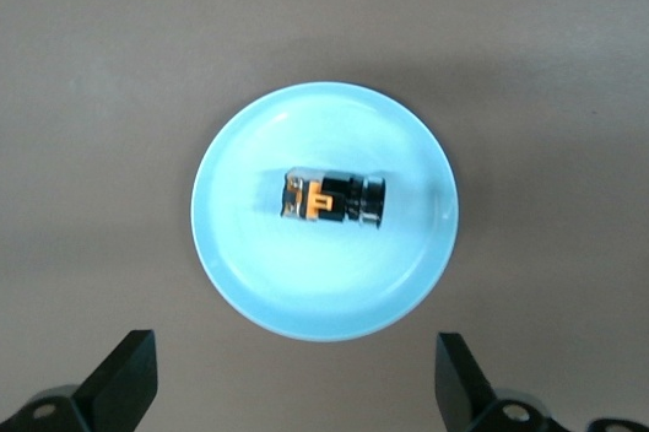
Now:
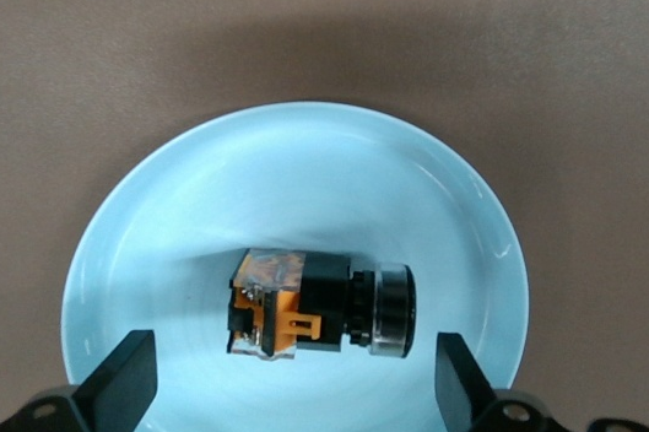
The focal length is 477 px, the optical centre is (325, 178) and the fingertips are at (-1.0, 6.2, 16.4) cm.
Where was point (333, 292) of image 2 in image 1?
[340, 185]
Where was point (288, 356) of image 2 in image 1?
[313, 220]
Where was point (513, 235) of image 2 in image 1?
[449, 169]
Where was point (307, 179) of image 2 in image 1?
[330, 129]
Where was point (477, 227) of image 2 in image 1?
[430, 164]
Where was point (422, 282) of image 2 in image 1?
[396, 196]
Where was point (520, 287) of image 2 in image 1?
[454, 201]
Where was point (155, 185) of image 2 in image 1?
[246, 126]
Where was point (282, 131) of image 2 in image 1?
[317, 100]
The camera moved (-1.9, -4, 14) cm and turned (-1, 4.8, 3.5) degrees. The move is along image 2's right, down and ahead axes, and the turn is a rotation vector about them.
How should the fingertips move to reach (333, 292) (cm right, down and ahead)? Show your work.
In image 1: (340, 185)
Lens distortion: small
With the camera's turn undone = (340, 185) rotated by (1, -4.8, -3.5) degrees = (300, 177)
Parallax in y = 177 - 292 = -115 px
Pixels from centre = 177 - 178 = -1 px
Depth = (focal length * move down - pixels from centre * move ahead) / parallax = (477 * (-4) - (-1) * 14) / (-115) = (-1908 - (-14)) / (-115) = -1894 / (-115) = 16.5 cm
Right of the camera = (x - centre x) * depth / focal length = (333 - 325) * 16.5 / 477 = 0.3 cm
Down from the camera = (y - centre y) * depth / focal length = (292 - 178) * 16.5 / 477 = 3.9 cm
From the fingertips = (right, down, depth) - fingertips = (0.3, 3.9, 16.5) - (-1.0, 6.2, 16.4) = (1.3, -2.3, 0.1) cm
Between the fingers? no
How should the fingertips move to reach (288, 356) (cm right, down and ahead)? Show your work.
In image 1: (313, 220)
Lens distortion: small
With the camera's turn undone = (313, 220) rotated by (1, -4.8, -3.5) degrees = (275, 214)
Parallax in y = 214 - 356 = -142 px
Pixels from centre = 214 - 178 = 36 px
Depth = (focal length * move down - pixels from centre * move ahead) / parallax = (477 * (-4) - 36 * 14) / (-142) = (-1908 - 504) / (-142) = -2412 / (-142) = 17.0 cm
Right of the camera = (x - centre x) * depth / focal length = (288 - 325) * 17.0 / 477 = -1.3 cm
Down from the camera = (y - centre y) * depth / focal length = (356 - 178) * 17.0 / 477 = 6.3 cm
From the fingertips = (right, down, depth) - fingertips = (-1.3, 6.3, 17.0) - (-1.0, 6.2, 16.4) = (-0.3, 0.1, 0.6) cm
Between the fingers? maybe
